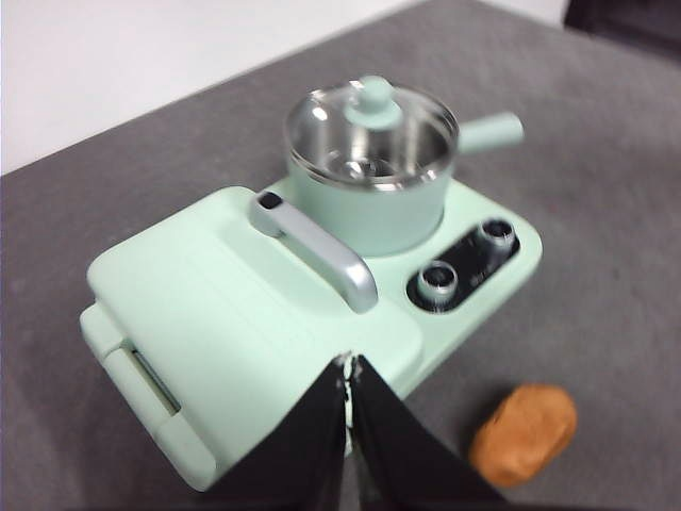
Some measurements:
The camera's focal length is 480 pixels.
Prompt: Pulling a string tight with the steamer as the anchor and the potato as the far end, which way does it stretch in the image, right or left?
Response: right

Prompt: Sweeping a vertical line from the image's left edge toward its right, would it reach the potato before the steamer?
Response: no

